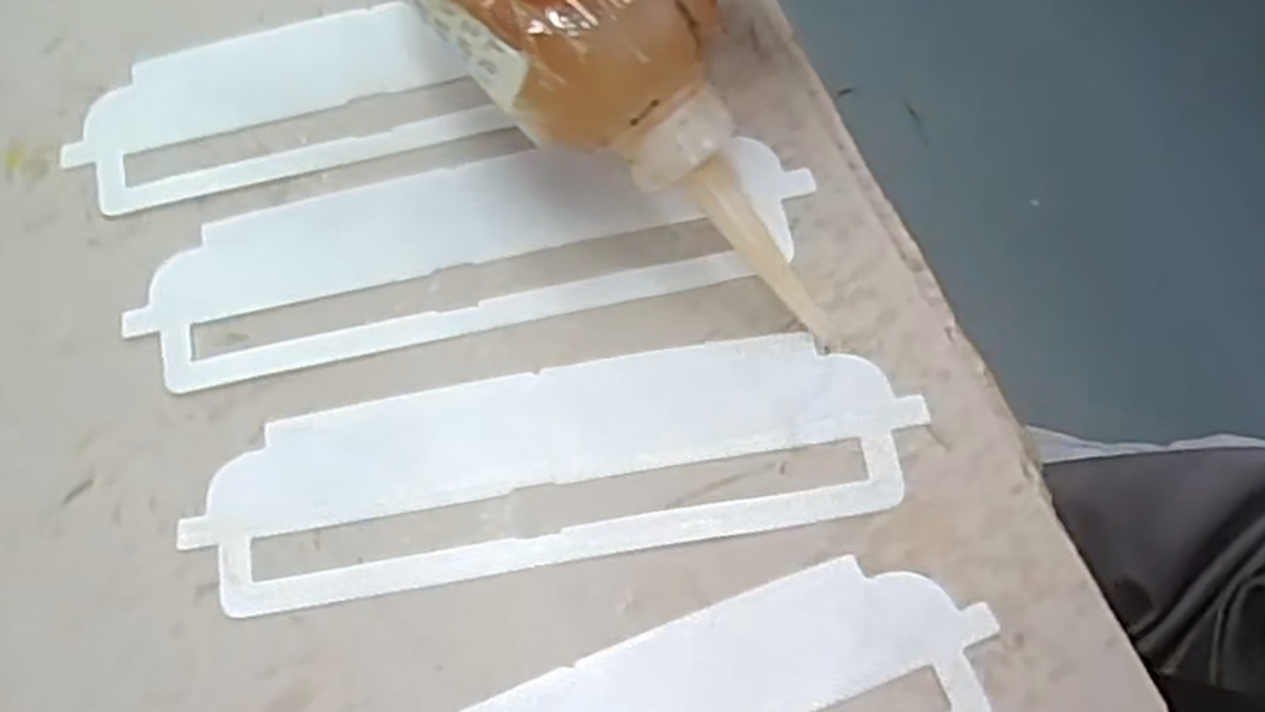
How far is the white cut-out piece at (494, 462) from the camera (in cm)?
27.5
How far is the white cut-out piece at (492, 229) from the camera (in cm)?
29.7
